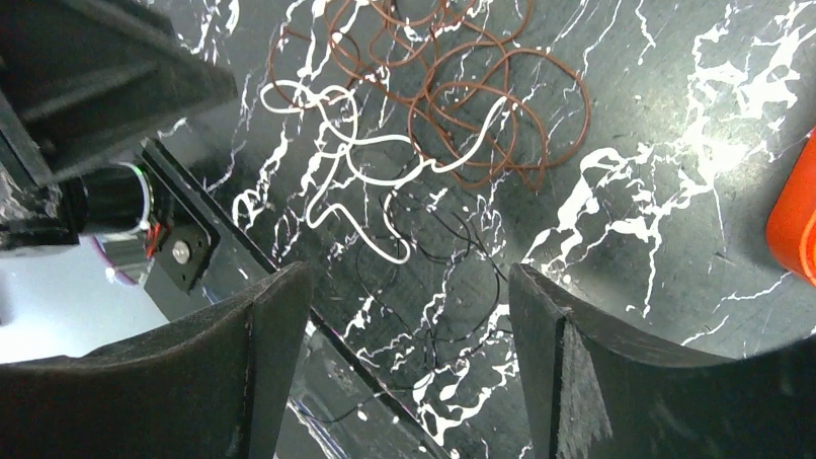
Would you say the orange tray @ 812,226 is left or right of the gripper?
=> right
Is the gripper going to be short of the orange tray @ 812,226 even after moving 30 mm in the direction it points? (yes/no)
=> No.
